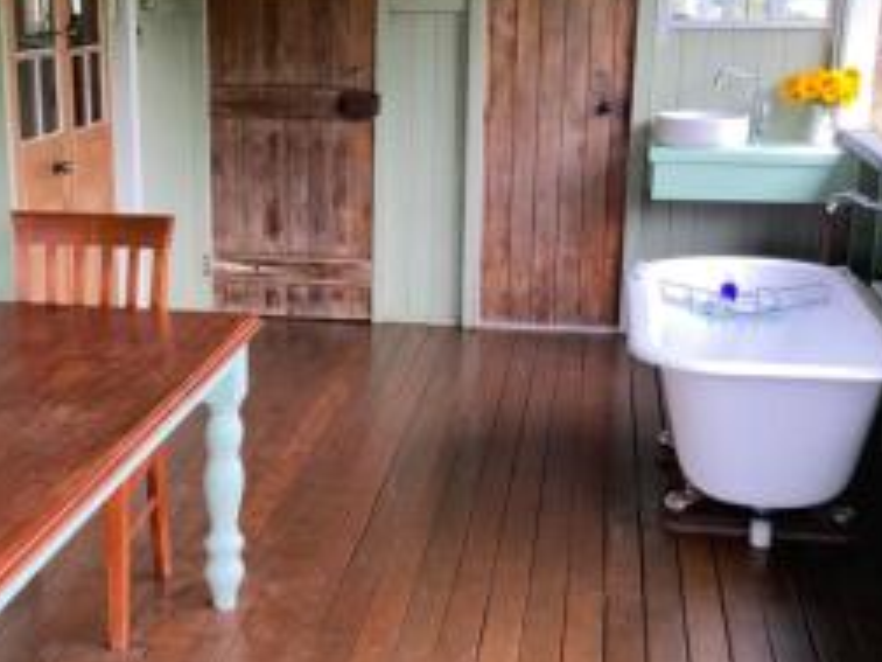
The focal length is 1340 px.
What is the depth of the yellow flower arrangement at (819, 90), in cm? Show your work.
Endpoints: (777, 86), (861, 87)
Physical size ~ 33.2 cm
Apparent size = sqrt((861 - 777)**2 + (87 - 86)**2) = 84 px
Distance = focal length * physical size / apparent size = 1340 * 33.2 / 84 = 529.6 cm
